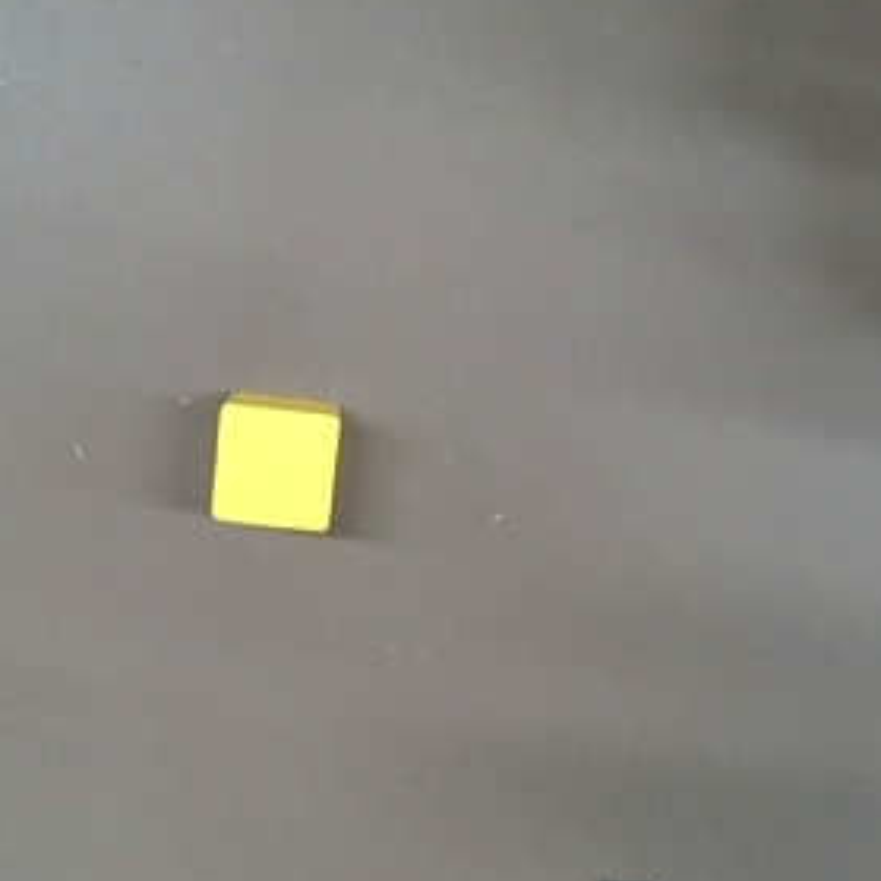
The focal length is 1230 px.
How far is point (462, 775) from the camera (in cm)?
58.5
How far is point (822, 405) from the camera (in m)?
0.55
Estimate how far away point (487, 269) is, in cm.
54.3
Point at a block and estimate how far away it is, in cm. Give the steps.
Location: (273, 462)
Opposite edges: (269, 530), (284, 395)
Span in the image = sqrt((284 - 269)^2 + (530 - 395)^2) = 136 px
Real span ≈ 5.7 cm
Distance from the camera = focal length * real span / span in the image = 1230 * 5.7 / 136 = 51.6 cm
